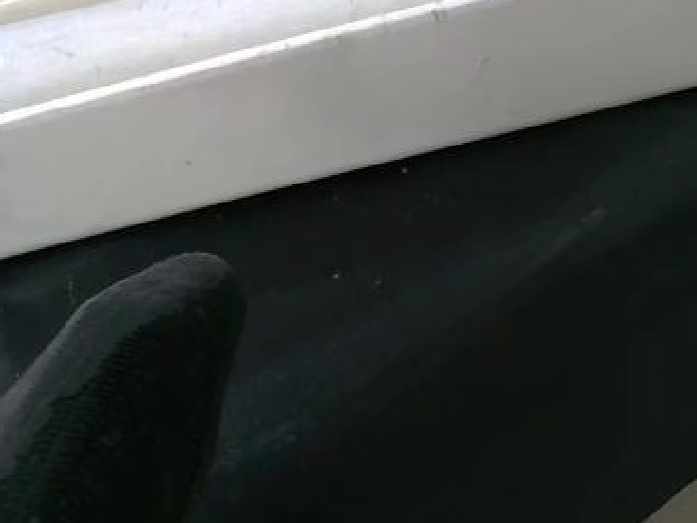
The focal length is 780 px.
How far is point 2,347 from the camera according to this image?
0.567 feet

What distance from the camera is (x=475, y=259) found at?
15.5 centimetres

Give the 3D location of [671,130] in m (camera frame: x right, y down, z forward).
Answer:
(0.071, -0.029, 0.163)

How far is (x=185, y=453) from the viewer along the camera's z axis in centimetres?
8.3

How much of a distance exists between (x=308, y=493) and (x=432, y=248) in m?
0.052

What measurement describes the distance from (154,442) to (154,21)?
107 millimetres

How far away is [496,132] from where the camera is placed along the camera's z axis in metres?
0.170

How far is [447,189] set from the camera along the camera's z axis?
16.7cm

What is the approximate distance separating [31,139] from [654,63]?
133 mm

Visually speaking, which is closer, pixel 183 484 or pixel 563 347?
pixel 183 484

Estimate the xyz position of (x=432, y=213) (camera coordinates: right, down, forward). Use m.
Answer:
(0.018, -0.010, 0.164)

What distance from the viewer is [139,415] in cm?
7.5

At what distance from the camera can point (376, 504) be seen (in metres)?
0.157

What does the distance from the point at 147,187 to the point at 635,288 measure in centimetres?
10.8

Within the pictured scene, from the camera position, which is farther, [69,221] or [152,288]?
[69,221]

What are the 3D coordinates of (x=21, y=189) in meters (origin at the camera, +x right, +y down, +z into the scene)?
(-0.070, -0.016, 0.177)

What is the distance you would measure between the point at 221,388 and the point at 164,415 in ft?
0.054

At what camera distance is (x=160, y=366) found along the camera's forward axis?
0.260ft

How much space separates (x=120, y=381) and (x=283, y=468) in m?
0.079

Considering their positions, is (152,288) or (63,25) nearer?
(152,288)

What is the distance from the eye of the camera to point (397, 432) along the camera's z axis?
0.499 feet
